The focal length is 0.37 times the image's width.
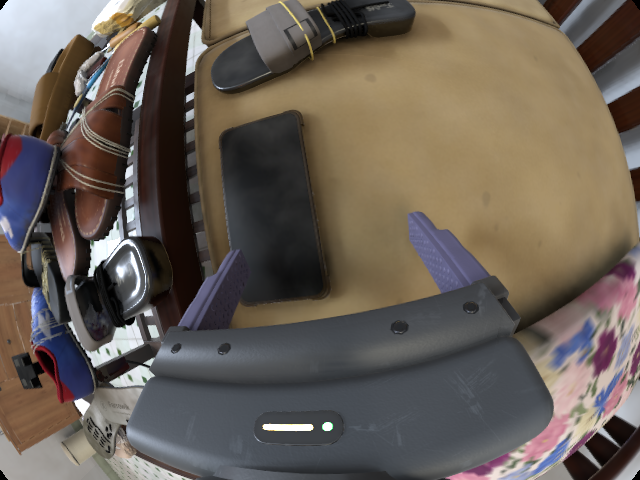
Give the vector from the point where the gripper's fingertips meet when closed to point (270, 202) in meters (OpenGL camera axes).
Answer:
(-0.042, 0.033, -0.030)

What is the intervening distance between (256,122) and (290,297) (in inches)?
5.94

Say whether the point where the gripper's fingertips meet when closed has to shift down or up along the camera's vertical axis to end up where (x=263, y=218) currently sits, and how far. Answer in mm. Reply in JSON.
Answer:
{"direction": "up", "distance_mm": 20}

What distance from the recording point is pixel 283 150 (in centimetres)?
18.1

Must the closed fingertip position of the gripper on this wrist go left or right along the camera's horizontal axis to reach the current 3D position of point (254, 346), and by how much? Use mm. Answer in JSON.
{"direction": "left", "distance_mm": 21}

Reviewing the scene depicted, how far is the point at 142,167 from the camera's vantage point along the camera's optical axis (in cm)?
16.9

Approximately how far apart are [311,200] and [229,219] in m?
0.07

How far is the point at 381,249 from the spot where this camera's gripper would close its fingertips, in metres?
0.05

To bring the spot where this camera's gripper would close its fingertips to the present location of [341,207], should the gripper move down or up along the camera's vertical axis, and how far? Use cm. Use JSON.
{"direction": "up", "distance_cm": 2.9}

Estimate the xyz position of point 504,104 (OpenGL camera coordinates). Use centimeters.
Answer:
(18.9, 13.9, -16.3)

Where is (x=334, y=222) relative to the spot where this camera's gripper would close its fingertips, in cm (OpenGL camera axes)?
(0.9, 1.7, -3.5)

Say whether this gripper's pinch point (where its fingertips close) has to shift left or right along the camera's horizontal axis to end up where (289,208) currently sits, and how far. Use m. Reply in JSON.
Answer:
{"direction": "left", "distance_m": 0.026}

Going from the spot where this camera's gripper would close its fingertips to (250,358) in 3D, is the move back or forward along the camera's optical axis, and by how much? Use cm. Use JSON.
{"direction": "back", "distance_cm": 9.5}

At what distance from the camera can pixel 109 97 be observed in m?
0.14

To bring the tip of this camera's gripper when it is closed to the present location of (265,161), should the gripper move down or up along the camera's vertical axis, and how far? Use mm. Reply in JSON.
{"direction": "up", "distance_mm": 67}

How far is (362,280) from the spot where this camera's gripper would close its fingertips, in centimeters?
5.3

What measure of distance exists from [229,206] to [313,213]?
2.83 inches

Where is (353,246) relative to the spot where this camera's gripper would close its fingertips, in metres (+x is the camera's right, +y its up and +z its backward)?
(0.023, -0.002, -0.033)

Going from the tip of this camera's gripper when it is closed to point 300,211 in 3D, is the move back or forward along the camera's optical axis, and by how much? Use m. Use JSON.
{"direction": "forward", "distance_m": 0.027}

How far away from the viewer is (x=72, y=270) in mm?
160
